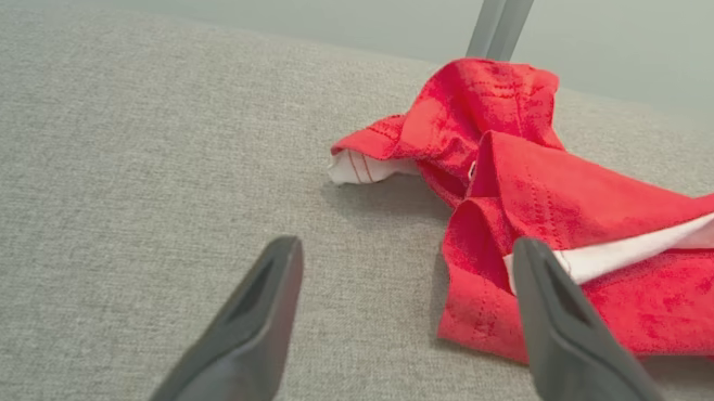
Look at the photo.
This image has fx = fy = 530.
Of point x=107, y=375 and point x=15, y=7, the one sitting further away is point x=15, y=7.
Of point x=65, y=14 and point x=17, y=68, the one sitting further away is point x=65, y=14.
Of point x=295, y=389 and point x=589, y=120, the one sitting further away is point x=589, y=120.
